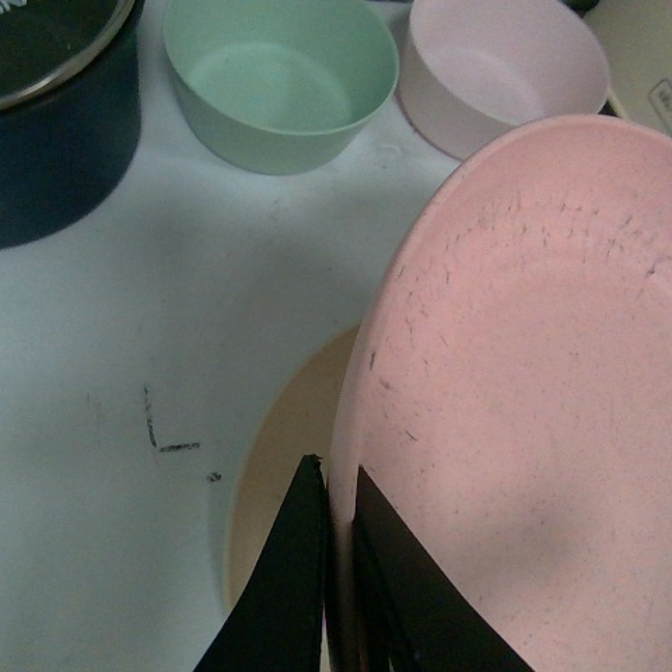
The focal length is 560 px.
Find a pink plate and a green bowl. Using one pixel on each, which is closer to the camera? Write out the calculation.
Pink plate: at (548, 364), depth ≈ 15.1 cm
Green bowl: at (283, 77), depth ≈ 32.1 cm
Comparison: 15.1 < 32.1
Closer to the camera: pink plate
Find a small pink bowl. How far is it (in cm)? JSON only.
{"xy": [499, 62], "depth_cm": 35.4}
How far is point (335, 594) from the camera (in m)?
0.08
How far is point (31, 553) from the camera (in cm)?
20.8
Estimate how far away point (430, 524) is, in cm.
12.3
